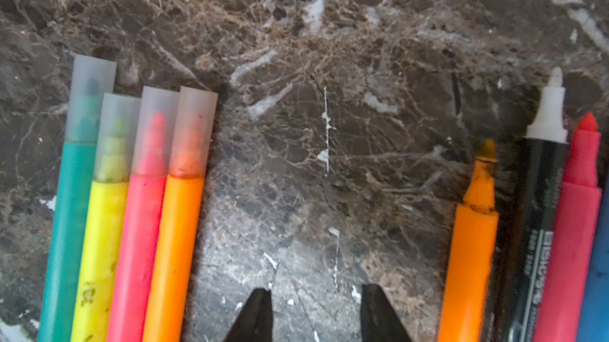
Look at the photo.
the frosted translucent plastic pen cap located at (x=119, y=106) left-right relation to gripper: left
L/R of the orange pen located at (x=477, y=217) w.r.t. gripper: right
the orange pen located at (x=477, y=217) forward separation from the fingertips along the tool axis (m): 0.032
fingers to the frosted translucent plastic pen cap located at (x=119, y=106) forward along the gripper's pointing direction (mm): 60
